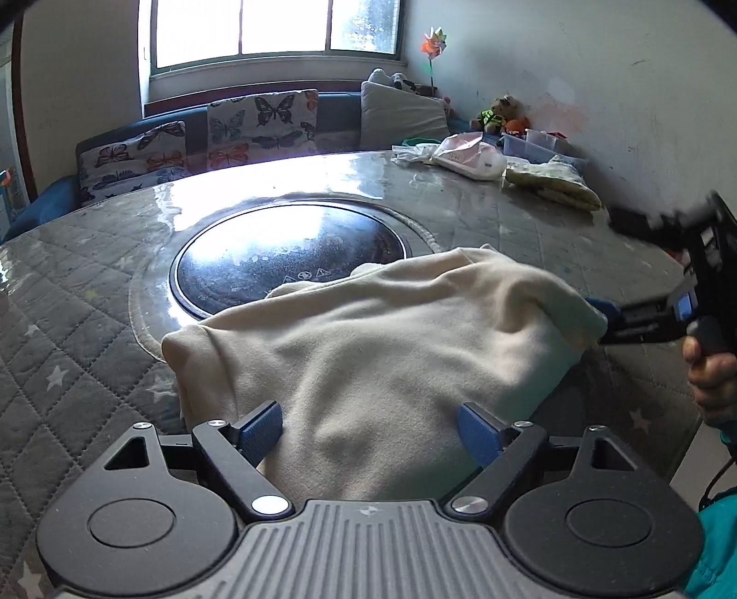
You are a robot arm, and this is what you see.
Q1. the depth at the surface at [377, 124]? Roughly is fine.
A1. about 6 ft

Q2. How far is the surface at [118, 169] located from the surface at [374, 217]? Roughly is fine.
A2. about 5 ft

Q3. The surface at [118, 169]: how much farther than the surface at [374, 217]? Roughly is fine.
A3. about 3 ft

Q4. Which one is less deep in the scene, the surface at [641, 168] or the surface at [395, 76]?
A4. the surface at [641, 168]

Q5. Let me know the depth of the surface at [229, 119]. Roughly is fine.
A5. about 5 ft

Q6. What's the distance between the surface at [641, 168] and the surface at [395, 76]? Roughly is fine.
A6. about 5 ft

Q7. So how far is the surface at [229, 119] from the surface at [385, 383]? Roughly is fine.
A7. about 6 ft

